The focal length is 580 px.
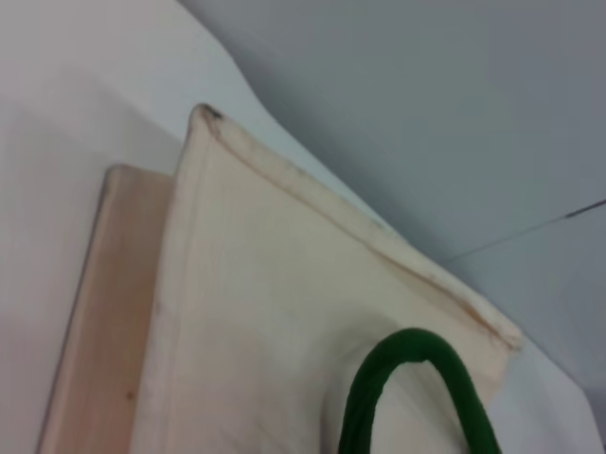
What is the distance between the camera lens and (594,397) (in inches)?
32.16

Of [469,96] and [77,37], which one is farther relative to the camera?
[469,96]

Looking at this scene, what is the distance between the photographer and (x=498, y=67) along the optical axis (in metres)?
0.397

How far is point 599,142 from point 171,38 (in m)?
0.328

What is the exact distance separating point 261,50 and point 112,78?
0.135 meters

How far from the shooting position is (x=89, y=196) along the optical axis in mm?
240

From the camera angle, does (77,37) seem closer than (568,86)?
Yes

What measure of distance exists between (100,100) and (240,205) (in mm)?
94

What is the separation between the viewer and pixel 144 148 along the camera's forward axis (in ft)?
0.906

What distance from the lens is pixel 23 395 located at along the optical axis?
189 mm

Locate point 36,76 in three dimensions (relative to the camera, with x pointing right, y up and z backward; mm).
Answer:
(-109, 64, -244)

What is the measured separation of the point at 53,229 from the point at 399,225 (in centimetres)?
35.8

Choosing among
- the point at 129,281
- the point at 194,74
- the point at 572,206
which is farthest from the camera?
the point at 572,206

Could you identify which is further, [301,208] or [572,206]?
[572,206]

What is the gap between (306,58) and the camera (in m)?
0.391

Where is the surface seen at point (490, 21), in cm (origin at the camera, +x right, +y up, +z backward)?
(12.4, 13.3, -37.1)

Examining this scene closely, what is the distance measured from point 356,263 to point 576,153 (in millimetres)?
283

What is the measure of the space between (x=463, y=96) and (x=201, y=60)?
0.189m

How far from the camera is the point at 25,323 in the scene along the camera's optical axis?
0.652ft

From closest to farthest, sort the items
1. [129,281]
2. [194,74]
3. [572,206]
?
[129,281] < [194,74] < [572,206]

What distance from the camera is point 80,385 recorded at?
0.203 m

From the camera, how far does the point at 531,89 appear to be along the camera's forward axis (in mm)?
411

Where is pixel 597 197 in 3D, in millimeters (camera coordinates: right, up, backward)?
(255, 28, -495)
